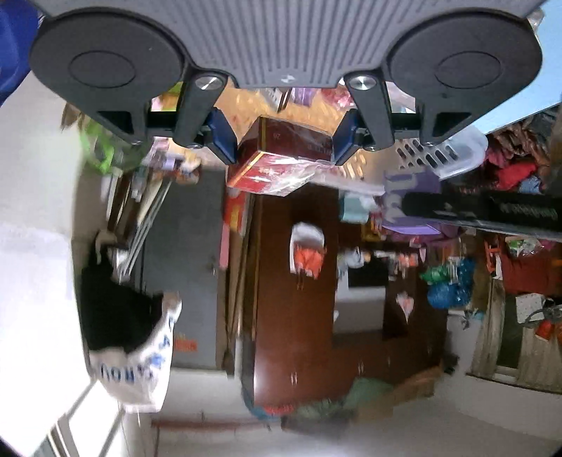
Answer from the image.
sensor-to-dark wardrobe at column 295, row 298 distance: 2.4m
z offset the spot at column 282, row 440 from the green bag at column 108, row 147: 1.9m
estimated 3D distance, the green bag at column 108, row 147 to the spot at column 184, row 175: 1.0m
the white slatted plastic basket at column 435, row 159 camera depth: 0.3m
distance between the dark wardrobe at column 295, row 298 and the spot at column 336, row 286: 0.5m
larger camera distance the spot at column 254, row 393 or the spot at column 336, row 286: the spot at column 336, row 286
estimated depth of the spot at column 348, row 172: 0.4m
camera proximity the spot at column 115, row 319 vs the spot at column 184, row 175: the spot at column 115, row 319
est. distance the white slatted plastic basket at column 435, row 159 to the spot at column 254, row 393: 2.6m
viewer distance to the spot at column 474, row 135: 0.2m
